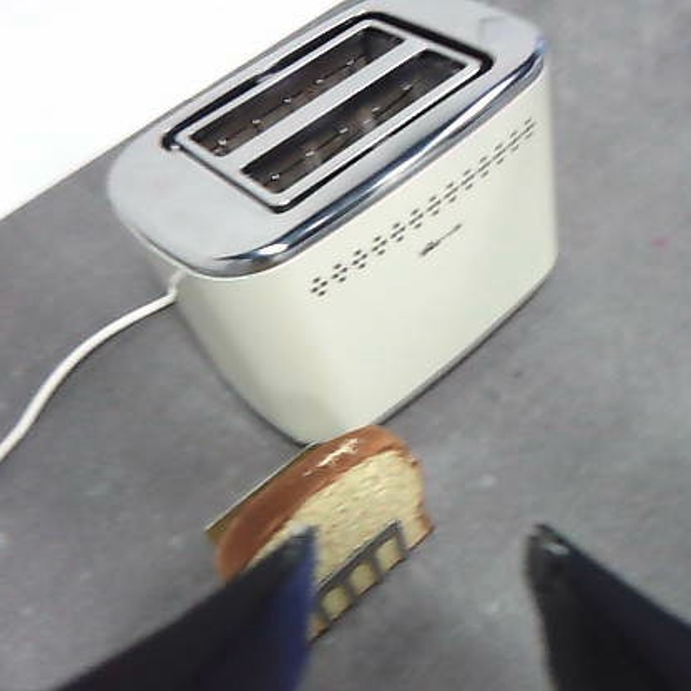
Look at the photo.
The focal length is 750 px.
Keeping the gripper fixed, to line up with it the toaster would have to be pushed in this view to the right.
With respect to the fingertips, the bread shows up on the left side of the frame.
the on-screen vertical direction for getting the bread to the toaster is up
